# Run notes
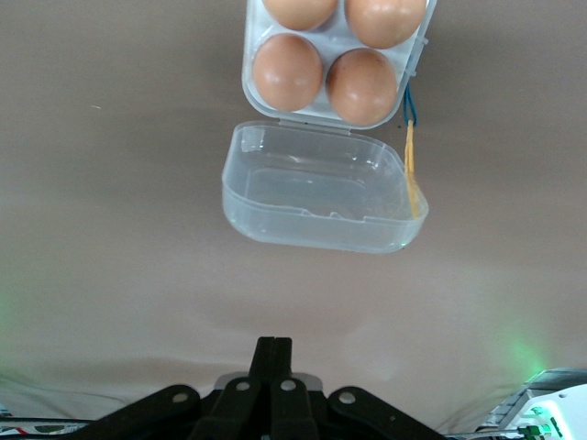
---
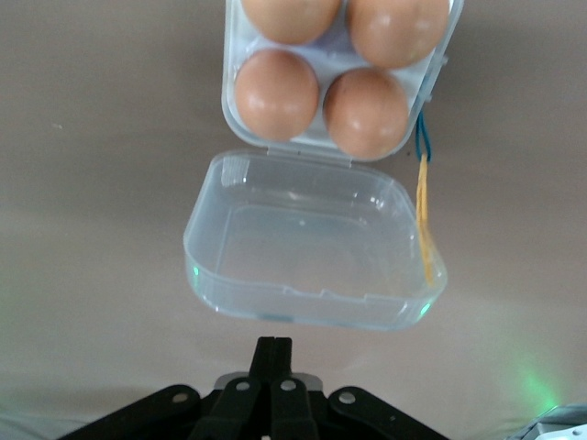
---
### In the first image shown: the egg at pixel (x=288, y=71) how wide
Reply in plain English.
The egg at pixel (x=288, y=71) measures 4.2 centimetres across.

